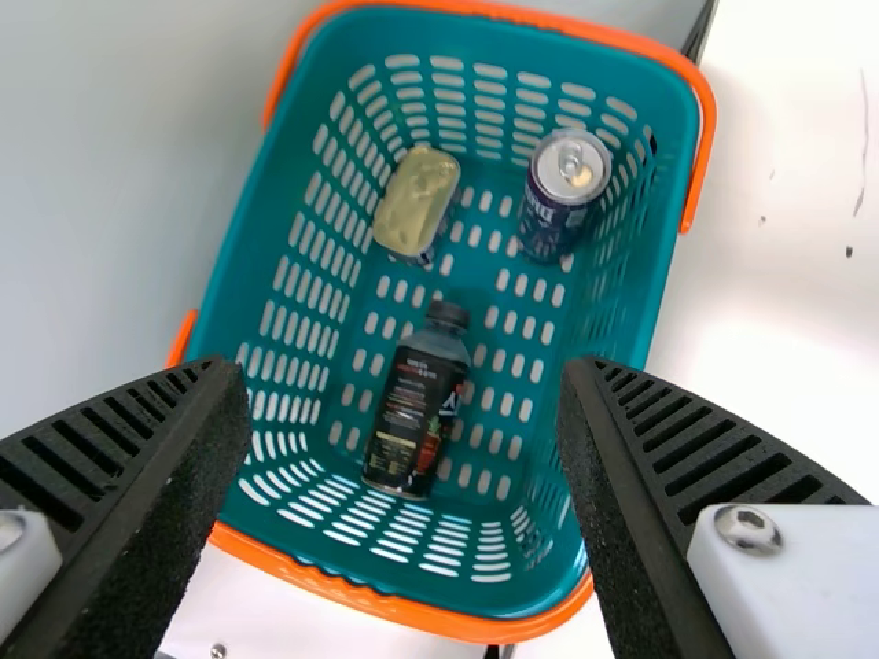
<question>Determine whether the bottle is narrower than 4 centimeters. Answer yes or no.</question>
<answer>No</answer>
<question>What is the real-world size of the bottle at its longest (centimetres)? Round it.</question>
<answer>About 16 centimeters</answer>
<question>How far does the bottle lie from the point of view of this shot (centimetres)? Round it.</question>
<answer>About 43 centimeters</answer>
